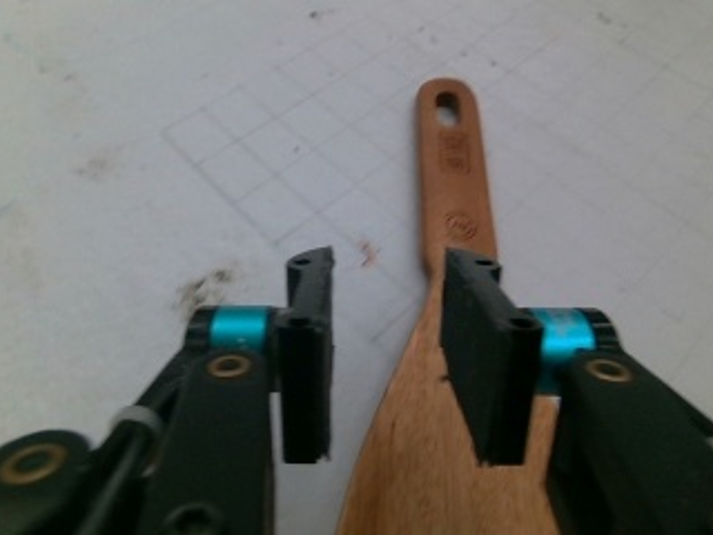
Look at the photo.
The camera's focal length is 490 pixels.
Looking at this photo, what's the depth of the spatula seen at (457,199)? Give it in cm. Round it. 17 centimetres.
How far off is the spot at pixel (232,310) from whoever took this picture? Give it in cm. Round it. I'd say 8 centimetres.
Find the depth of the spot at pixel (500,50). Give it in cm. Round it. Its depth is about 23 centimetres.
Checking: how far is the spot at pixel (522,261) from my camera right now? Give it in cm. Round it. 17 centimetres.
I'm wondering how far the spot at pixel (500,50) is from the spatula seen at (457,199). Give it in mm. Estimated: 103 millimetres.
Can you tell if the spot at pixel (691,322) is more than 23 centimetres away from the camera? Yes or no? no
